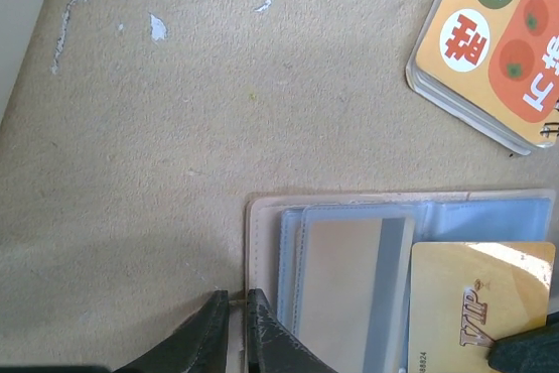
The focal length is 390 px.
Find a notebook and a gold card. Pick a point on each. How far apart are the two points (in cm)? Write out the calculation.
Notebook: pixel (493, 59), depth ≈ 15.3 cm
Gold card: pixel (479, 293), depth ≈ 16.5 cm
Difference across the image ≈ 9.4 cm
Depth difference = 16.5 − 15.3 = 1.2 cm
Distance = √(difference across the image² + depth difference²) = √(9.4² + 1.2²) = 9.5 cm
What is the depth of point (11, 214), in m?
0.122
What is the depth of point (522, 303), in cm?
16.2
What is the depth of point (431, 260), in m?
0.167
